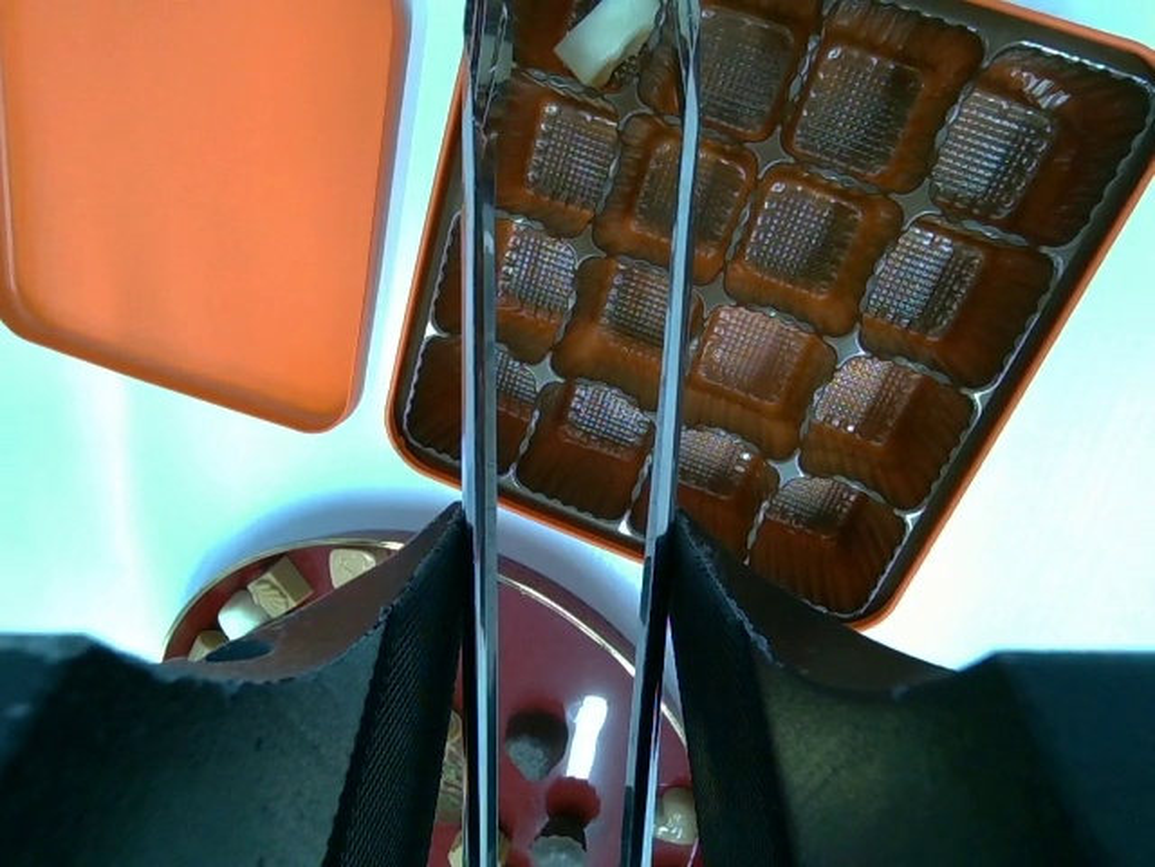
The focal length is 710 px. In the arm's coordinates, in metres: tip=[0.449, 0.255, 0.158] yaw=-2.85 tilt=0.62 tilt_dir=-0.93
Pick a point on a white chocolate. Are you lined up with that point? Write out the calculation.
White chocolate: pixel (610, 35)
Where the gripper would land if lowered vertically: (641, 401)
Gap right in the image ≈ -0.011 m
Gap up in the image ≈ 0.112 m
Image right, in the arm's axes = (cos(yaw), sin(yaw)) = (cos(-2.85), sin(-2.85)) = (-0.958, -0.287)
Image up, in the arm's axes = (-sin(yaw), cos(yaw)) = (0.287, -0.958)
Move = gap right × image right + gap up × image up = -0.011 × (-0.958, -0.287) + 0.112 × (0.287, -0.958) = (0.043, -0.104) m
Goal = tip + move = (0.449, 0.255) + (0.043, -0.104) = (0.492, 0.151) m
Distance to move = √(0.043² + (-0.104)²) = 0.113 m
Lined up (within 0.02 m)? 0.113 ≥ 0.02, so no
